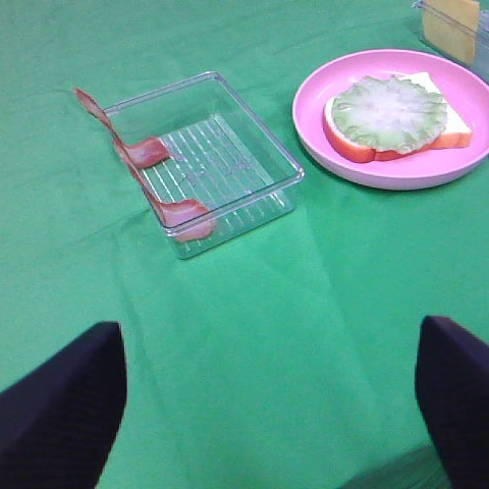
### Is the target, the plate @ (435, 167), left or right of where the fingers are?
Right

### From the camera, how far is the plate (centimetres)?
49.7cm

